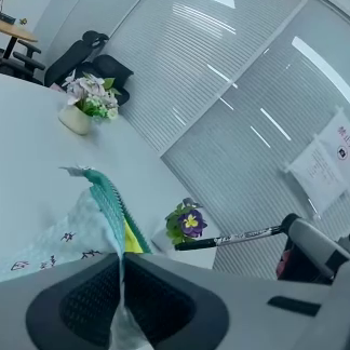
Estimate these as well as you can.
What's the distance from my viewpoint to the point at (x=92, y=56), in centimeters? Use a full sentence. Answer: In this image, the depth of the point at (x=92, y=56) is roughly 113.0 centimeters.
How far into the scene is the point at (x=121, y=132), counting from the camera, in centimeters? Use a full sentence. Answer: The point at (x=121, y=132) appears at a camera distance of 82.6 centimeters.
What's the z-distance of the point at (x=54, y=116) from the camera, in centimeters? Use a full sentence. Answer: The point at (x=54, y=116) has a depth from the camera of 43.6 centimeters.
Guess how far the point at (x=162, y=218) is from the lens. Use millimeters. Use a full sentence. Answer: The point at (x=162, y=218) is at a depth of 555 millimeters.
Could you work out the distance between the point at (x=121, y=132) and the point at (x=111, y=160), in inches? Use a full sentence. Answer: The point at (x=111, y=160) lies at a distance from the point at (x=121, y=132) of about 13.2 inches.
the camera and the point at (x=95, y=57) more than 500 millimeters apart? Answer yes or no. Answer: Yes.
